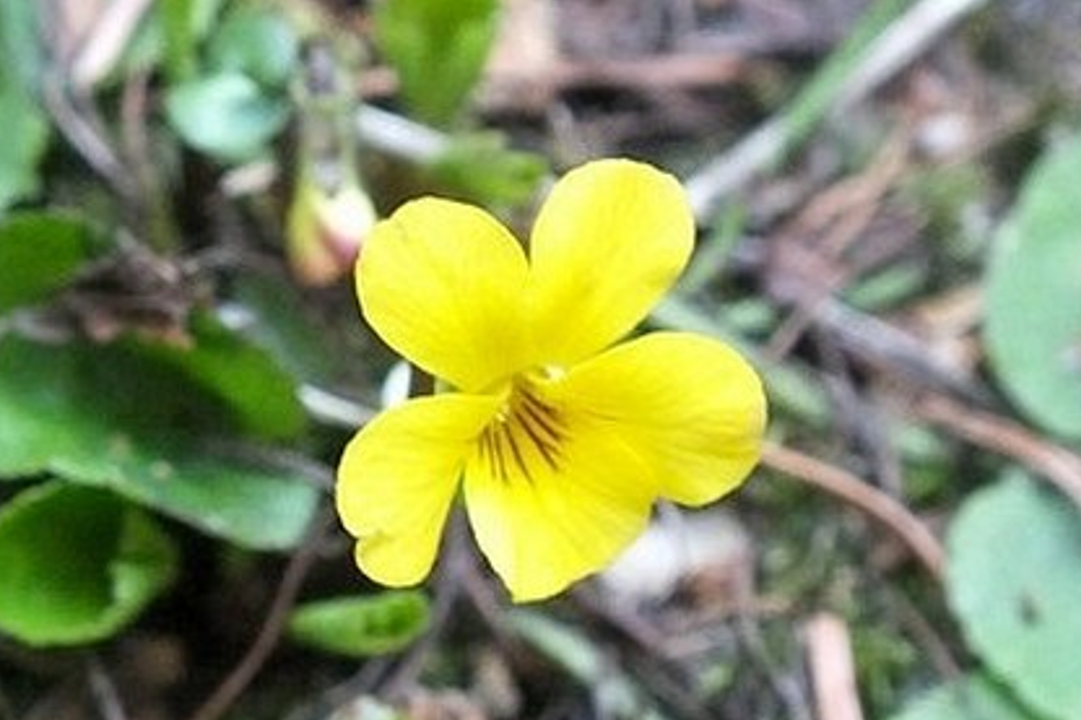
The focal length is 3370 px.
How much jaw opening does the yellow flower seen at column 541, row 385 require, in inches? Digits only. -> 0.6
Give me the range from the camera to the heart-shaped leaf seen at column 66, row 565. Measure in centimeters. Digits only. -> 12.1
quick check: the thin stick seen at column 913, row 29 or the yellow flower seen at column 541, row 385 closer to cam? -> yellow flower
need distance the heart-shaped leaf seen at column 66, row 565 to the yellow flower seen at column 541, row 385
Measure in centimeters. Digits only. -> 2.3
